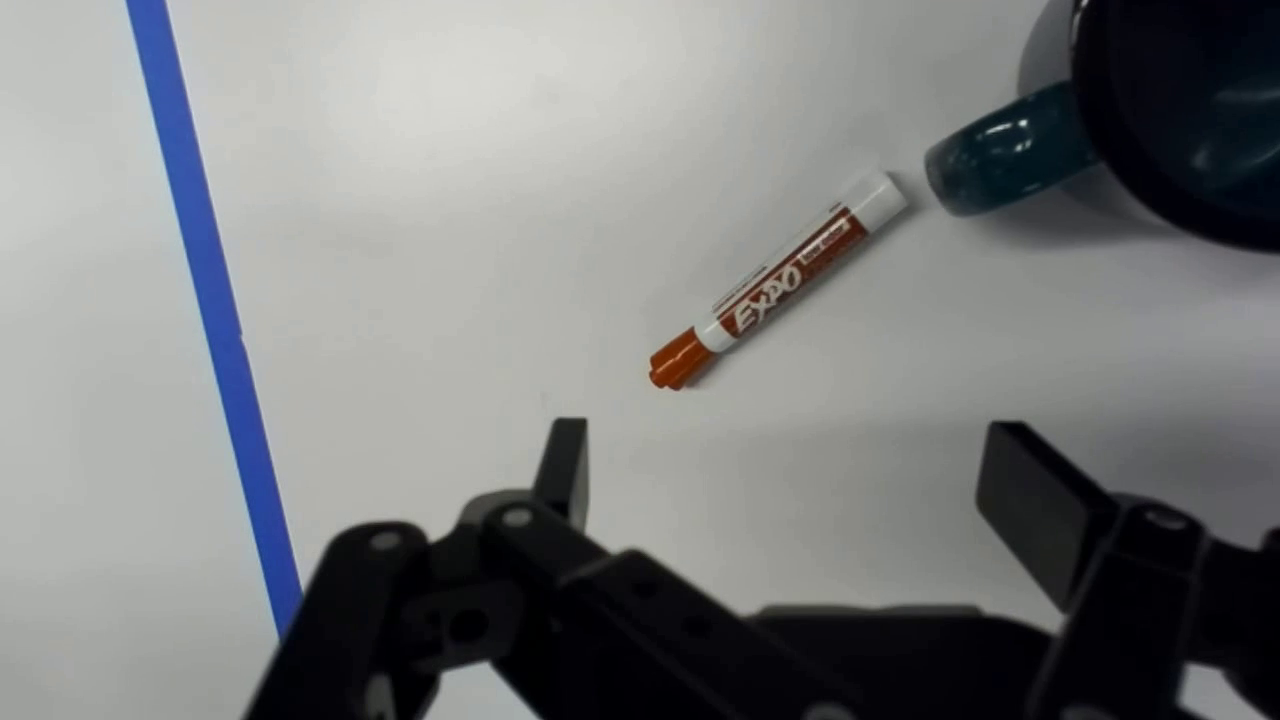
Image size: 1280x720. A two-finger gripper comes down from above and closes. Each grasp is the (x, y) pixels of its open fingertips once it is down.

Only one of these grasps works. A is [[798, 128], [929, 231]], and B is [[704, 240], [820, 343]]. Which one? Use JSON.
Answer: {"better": "B", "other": "slips"}

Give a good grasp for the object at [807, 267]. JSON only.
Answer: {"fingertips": [[734, 248], [799, 324]]}

